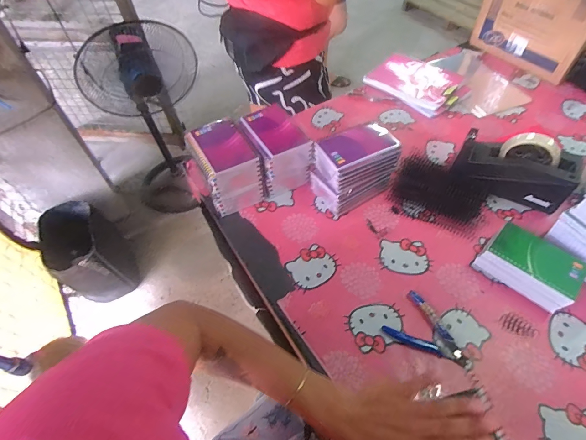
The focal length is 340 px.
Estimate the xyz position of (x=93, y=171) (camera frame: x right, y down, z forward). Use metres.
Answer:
(-0.800, -0.193, 1.419)

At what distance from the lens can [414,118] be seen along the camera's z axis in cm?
82.9

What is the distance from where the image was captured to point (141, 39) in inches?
53.30

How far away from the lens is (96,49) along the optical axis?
127.8 centimetres

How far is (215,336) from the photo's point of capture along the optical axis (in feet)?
1.358

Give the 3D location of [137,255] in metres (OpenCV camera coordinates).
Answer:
(-0.753, 0.175, 1.704)

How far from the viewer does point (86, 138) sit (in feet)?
6.833

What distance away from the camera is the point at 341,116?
848 mm

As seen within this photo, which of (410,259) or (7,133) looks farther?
(7,133)

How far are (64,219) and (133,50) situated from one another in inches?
28.89

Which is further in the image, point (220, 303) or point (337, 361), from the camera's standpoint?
point (220, 303)

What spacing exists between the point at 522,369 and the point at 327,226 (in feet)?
1.225

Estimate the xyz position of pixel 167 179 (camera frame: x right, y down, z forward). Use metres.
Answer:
(-0.714, -0.232, 1.993)

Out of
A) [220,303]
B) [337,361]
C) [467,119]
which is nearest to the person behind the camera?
[337,361]

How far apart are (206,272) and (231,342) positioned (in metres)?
1.281

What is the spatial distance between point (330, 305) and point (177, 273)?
4.158ft

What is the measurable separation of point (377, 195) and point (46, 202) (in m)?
1.381

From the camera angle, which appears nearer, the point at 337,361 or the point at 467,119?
the point at 337,361

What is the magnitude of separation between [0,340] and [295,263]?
32.16 inches

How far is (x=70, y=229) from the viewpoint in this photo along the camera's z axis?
57.33 inches

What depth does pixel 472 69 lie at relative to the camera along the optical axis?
104.9cm

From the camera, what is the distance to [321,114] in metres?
0.850

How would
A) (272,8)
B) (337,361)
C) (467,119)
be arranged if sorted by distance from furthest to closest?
1. (272,8)
2. (467,119)
3. (337,361)
